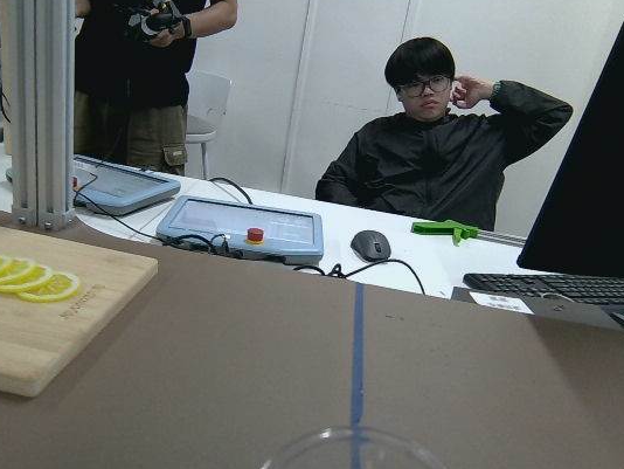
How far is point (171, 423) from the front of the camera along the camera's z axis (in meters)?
0.389

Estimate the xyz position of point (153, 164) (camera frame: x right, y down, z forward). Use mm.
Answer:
(-500, -221, 1702)

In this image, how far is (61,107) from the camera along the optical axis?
609mm

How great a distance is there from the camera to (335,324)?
0.568 m

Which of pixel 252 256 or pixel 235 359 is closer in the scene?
pixel 235 359

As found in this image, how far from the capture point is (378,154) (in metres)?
1.722

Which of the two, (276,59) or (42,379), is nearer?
(42,379)

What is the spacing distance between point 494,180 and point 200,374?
55.62 inches

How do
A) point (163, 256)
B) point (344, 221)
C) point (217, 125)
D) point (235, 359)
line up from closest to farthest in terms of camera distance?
point (235, 359), point (163, 256), point (344, 221), point (217, 125)

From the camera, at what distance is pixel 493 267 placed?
1118 mm

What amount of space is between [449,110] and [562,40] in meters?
1.015

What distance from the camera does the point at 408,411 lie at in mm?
452

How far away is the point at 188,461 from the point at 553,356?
41.0 cm

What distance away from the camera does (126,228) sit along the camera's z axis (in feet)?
3.242

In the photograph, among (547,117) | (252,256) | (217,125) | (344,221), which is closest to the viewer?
(252,256)

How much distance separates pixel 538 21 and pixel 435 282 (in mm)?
1840

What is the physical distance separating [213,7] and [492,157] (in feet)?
3.160

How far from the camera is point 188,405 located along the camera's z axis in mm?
411

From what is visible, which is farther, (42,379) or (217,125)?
(217,125)

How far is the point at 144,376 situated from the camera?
0.435m

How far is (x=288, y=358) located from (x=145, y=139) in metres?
1.337

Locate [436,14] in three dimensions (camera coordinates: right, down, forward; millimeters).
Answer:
(536, -948, 2358)

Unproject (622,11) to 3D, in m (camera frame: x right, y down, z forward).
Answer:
(1.315, -0.946, 2.321)
